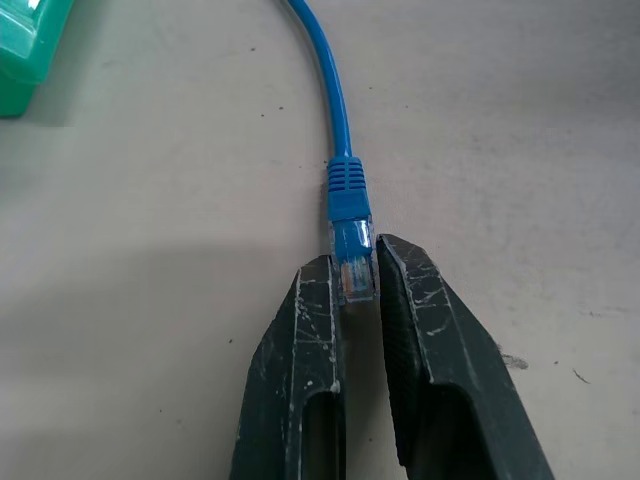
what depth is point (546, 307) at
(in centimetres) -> I'd say 9.5 centimetres.
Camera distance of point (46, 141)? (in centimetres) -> Roughly 11.8 centimetres.
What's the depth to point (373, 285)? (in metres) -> Approximately 0.096 metres.
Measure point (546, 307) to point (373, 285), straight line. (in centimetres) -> About 4.2 centimetres.
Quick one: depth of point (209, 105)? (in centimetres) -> It's about 12.3 centimetres away.
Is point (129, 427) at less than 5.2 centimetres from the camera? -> no
